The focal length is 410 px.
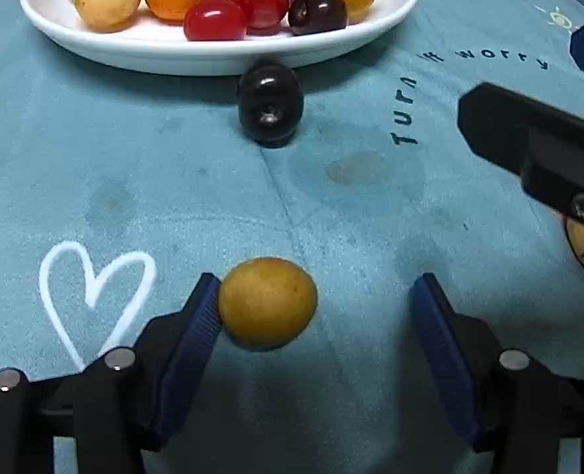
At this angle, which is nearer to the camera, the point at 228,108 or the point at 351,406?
the point at 351,406

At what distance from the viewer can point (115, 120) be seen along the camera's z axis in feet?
0.534

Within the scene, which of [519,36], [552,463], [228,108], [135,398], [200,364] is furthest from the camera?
[519,36]

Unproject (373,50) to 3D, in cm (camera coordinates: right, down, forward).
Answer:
(4.5, -10.3, 20.7)

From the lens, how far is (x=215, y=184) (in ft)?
0.499

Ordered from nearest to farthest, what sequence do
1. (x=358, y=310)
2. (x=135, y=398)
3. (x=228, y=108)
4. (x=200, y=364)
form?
(x=135, y=398)
(x=200, y=364)
(x=358, y=310)
(x=228, y=108)

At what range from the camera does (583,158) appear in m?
0.062

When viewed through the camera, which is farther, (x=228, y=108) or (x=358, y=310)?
(x=228, y=108)

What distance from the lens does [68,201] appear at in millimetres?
140

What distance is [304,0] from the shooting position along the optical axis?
0.592 ft

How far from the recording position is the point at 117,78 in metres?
0.177

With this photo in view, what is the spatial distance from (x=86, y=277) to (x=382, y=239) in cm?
10.5

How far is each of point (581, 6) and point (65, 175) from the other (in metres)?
0.522

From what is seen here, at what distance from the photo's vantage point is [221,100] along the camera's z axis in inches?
6.93

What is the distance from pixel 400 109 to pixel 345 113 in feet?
0.096

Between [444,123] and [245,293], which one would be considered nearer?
[245,293]

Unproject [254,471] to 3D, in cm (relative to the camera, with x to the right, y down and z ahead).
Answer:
(-1.1, 6.6, 10.1)

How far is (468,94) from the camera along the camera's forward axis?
3.24 inches

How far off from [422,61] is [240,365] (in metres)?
0.188

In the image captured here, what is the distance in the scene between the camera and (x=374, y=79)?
0.195 metres

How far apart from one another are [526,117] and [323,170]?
0.314ft

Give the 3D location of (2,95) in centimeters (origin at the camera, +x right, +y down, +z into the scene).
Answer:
(-15.2, -6.6, 16.3)

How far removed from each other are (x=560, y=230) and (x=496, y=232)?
0.118 feet
